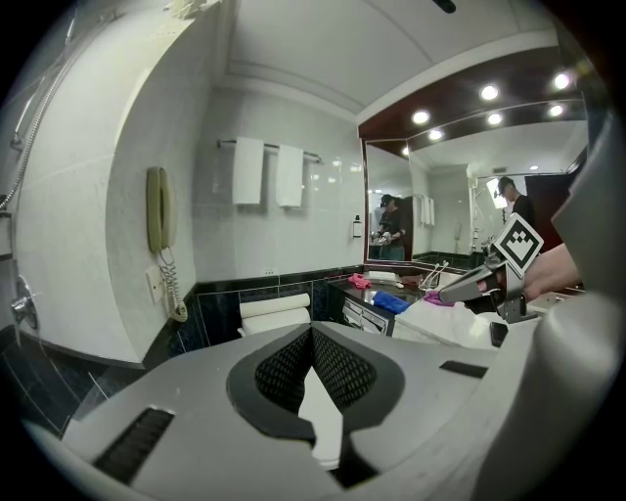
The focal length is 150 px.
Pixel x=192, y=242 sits sixty-three centimetres from the camera.
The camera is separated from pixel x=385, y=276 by ninety-six centimetres.
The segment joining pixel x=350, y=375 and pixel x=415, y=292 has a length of ninety-six centimetres.
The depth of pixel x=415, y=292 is seventy-seven centimetres.
